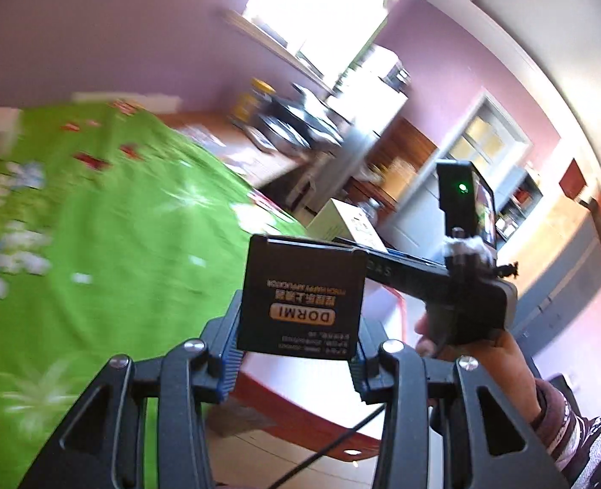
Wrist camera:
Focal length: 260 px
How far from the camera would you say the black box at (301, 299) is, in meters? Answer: 0.085 m
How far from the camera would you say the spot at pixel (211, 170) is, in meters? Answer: 0.404 m
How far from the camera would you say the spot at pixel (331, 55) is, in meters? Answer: 1.517 m
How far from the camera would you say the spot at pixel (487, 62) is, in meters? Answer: 1.592 m
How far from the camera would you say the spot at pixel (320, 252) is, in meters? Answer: 0.086 m
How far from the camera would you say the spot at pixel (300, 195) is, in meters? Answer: 1.619 m
